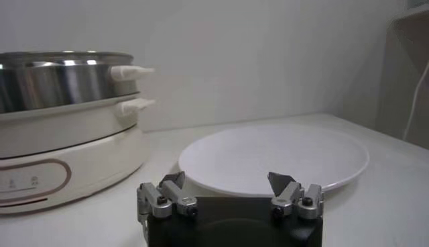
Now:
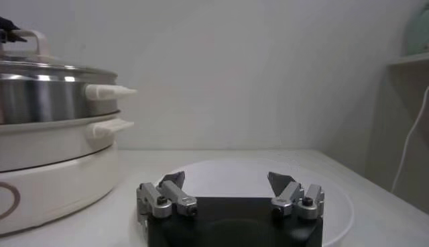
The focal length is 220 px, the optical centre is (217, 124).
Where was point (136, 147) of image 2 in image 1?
[153, 129]
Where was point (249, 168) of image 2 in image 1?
[264, 133]
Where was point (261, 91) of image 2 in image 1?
[267, 61]
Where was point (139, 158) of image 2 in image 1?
[159, 138]
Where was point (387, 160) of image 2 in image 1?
[396, 116]
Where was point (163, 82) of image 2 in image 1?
[171, 63]
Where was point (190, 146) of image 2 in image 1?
[204, 122]
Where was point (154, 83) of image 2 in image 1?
[163, 65]
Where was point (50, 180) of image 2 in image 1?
[92, 155]
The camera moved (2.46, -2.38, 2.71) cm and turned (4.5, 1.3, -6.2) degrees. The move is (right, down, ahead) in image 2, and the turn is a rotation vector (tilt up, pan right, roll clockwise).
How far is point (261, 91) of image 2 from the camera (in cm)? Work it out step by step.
In image 1: (267, 61)
Lens distortion: small
Without the rotation = (267, 61) rotated by (-4.5, -1.3, 6.2) degrees = (266, 85)
Parallax in y = 85 - 91 = -6 px, too small to triangulate
Depth by eye ≈ 68.3 cm
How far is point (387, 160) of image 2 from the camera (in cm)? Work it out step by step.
In image 1: (396, 116)
Lens distortion: small
Without the rotation = (396, 116) rotated by (-4.5, -1.3, 6.2) degrees = (387, 152)
Parallax in y = 152 - 160 = -8 px, too small to triangulate
Depth by eye ≈ 73.4 cm
